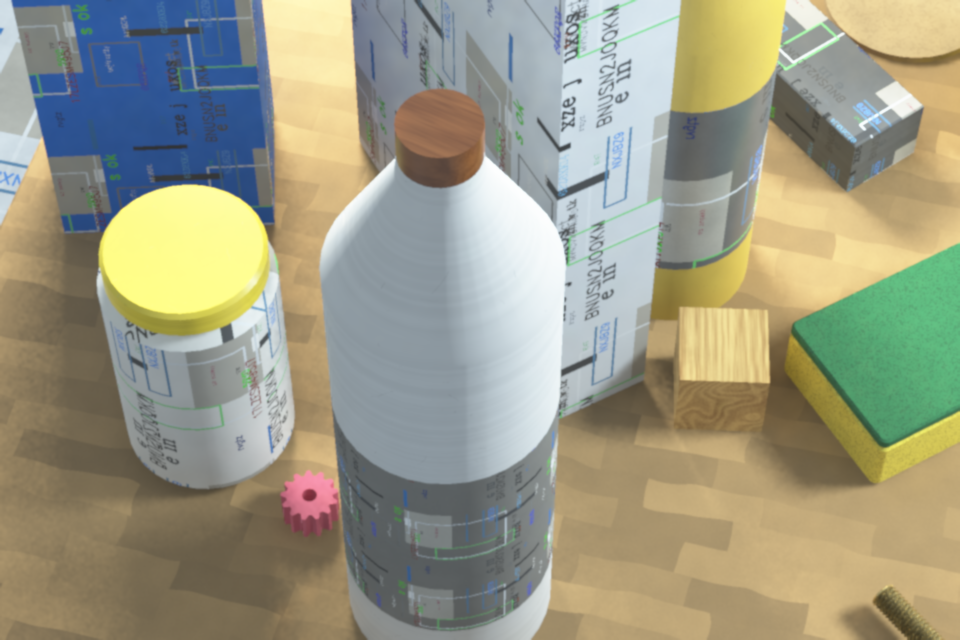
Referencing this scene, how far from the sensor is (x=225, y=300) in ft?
3.211

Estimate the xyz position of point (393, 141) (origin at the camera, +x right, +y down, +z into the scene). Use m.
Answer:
(-0.041, -0.084, 1.144)

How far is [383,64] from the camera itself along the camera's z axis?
110.9cm

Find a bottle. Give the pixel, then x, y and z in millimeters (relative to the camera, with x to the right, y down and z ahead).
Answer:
[445,385], at (-12, 23, 848)

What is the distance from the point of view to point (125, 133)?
1107mm

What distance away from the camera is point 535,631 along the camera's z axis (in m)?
1.039

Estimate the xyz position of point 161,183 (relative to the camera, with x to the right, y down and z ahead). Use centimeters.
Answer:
(-15.0, -6.4, 113.8)

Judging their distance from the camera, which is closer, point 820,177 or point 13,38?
point 820,177

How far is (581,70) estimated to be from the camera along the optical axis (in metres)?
0.910

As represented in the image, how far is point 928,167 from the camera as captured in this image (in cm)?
119.0

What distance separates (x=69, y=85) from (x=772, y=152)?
0.348 metres

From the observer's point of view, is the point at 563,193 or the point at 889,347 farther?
the point at 889,347

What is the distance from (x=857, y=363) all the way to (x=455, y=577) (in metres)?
0.229

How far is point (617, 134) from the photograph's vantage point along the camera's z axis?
95.4 cm

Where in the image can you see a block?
[721,369]

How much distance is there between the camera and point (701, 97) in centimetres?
100.6

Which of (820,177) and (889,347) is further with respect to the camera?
(820,177)

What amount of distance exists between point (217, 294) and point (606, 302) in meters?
0.174

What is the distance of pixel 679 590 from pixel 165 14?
0.334 m
